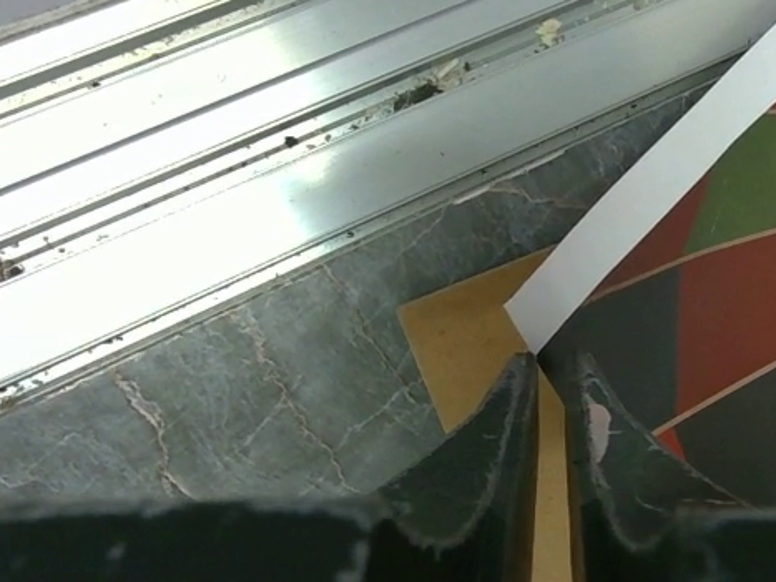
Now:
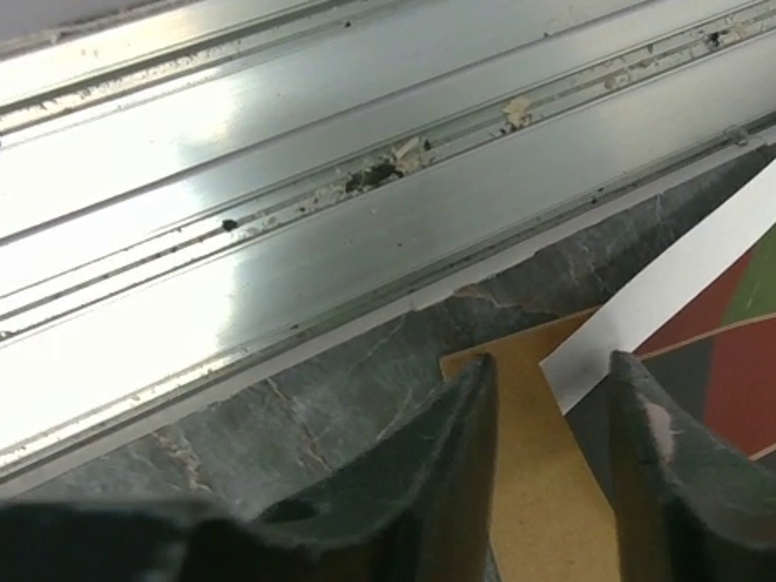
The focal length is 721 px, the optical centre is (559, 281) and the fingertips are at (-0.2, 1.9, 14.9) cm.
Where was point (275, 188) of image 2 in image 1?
[329, 107]
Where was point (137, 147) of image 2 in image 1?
[211, 81]
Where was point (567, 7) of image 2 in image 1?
out of view
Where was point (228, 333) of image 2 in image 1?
[293, 233]
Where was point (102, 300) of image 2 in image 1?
[184, 209]
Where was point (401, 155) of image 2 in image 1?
[442, 76]
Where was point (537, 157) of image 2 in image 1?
[569, 71]
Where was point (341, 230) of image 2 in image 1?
[389, 143]
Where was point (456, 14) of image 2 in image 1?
out of view
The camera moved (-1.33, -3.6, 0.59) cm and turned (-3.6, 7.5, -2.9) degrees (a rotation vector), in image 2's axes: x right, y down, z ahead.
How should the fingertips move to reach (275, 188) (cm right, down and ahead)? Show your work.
Match in image 1: (329, 107)
Lens distortion: small
With the camera's turn undone = (329, 107) rotated by (3.6, -7.5, 2.9) degrees = (226, 33)
Parallax in y = 33 - 188 = -155 px
Pixels from centre = 33 - 281 = -248 px
Depth = (focal length · move down - pixels from centre · move ahead) / parallax = (721 · (-3.6) - (-248) · 0.59) / (-155) = (-2595.6 - (-146.32)) / (-155) = -2449.28 / (-155) = 15.8 cm
Right of the camera = (x - centre x) · depth / focal length = (275 - 559) · 15.8 / 721 = -6.2 cm
Down from the camera = (y - centre y) · depth / focal length = (188 - 281) · 15.8 / 721 = -2.0 cm
From the fingertips = (right, down, depth) - fingertips = (-6.2, -2.0, 15.8) - (-0.2, 1.9, 14.9) = (-6.0, -3.9, 0.9) cm
If I closed now, would that point be between the fingertips? no
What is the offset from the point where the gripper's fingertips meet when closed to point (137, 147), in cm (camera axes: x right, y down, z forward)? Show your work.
Match in image 1: (211, 81)
Lens distortion: small
With the camera's turn undone = (211, 81) rotated by (3.6, -7.5, 2.9) degrees = (90, -8)
Parallax in y = -8 - 147 = -155 px
Pixels from centre = -8 - 281 = -289 px
Depth = (focal length · move down - pixels from centre · move ahead) / parallax = (721 · (-3.6) - (-289) · 0.59) / (-155) = (-2595.6 - (-170.51)) / (-155) = -2425.09 / (-155) = 15.6 cm
Right of the camera = (x - centre x) · depth / focal length = (137 - 559) · 15.6 / 721 = -9.1 cm
Down from the camera = (y - centre y) · depth / focal length = (147 - 281) · 15.6 / 721 = -2.9 cm
From the fingertips = (right, down, depth) - fingertips = (-9.1, -2.9, 15.6) - (-0.2, 1.9, 14.9) = (-8.9, -4.8, 0.7) cm
If I closed now, would that point be between the fingertips? no
